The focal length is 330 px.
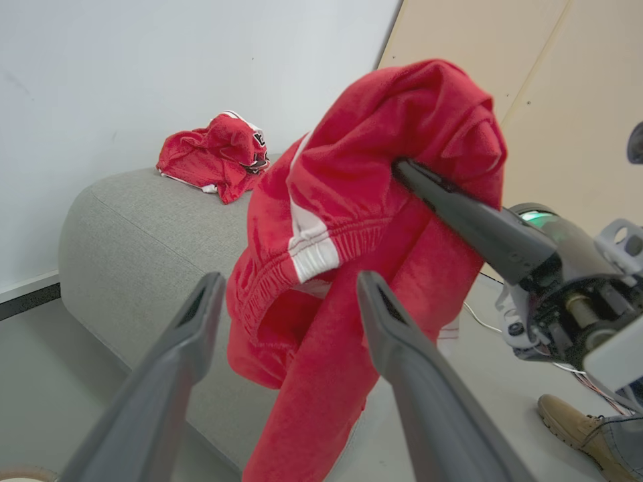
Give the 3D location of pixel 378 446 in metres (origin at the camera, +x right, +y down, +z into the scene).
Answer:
(0.104, 0.384, 0.639)

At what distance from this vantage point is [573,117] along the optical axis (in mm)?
1263

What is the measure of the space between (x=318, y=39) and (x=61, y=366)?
43.99 inches

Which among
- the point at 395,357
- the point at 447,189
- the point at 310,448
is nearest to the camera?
the point at 395,357

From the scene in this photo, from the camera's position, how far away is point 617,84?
1.174 metres

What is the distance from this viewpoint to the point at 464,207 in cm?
15.7

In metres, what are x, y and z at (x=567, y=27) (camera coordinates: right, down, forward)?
(0.844, -0.736, 1.177)

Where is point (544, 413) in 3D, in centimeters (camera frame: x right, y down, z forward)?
(52.9, 41.3, 85.0)

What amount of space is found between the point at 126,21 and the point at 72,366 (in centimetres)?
59.8

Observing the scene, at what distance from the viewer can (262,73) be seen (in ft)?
2.919

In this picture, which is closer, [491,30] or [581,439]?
[581,439]

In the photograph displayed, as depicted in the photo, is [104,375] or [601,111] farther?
[601,111]

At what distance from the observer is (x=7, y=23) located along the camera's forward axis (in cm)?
35.8

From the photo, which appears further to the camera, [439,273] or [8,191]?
[8,191]

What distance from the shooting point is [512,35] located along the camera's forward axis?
1.265 m

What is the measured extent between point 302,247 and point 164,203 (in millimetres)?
383

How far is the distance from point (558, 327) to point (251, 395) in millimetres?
303

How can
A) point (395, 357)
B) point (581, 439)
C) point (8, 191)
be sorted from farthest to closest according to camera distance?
point (581, 439), point (8, 191), point (395, 357)

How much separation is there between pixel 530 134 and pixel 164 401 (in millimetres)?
1585

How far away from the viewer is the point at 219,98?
2.580 ft

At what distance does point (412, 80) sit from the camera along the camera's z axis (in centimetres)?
14.4

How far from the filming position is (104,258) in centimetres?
42.1

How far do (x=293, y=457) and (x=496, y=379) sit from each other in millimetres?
912
